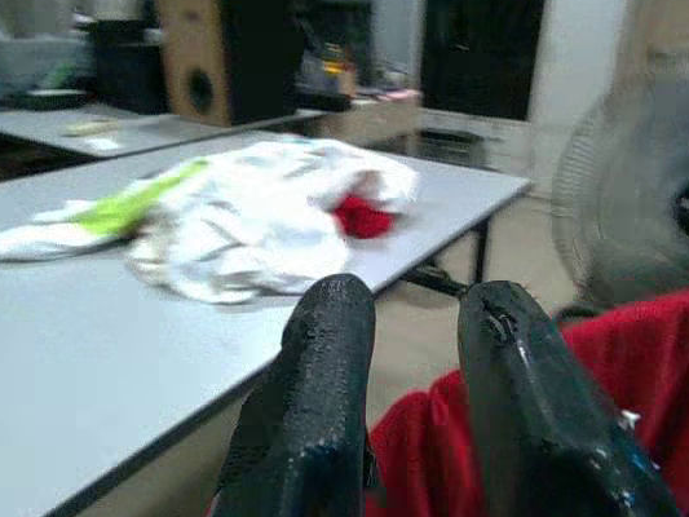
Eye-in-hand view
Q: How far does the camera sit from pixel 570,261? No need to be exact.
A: 96 cm
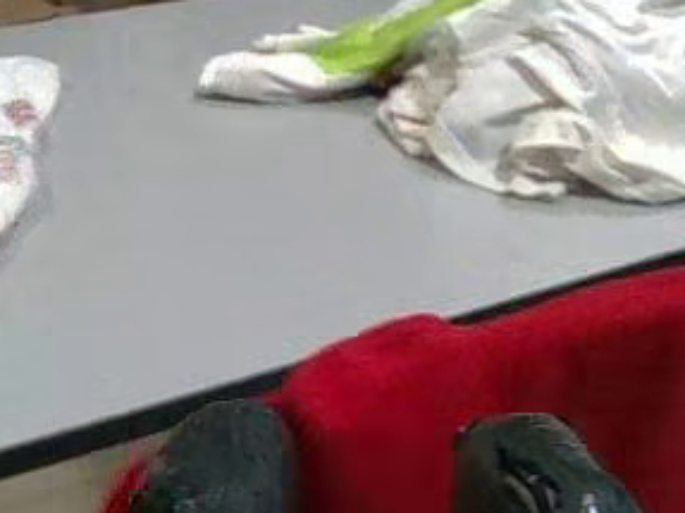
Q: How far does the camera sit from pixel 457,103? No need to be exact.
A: 66 cm
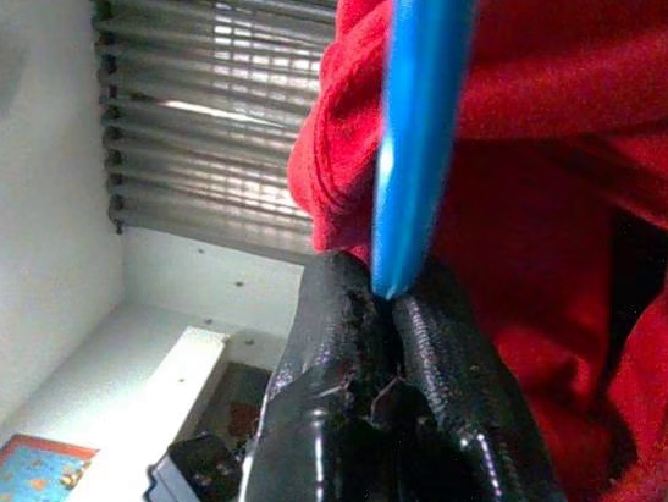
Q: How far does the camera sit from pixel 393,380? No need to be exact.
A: 6 cm
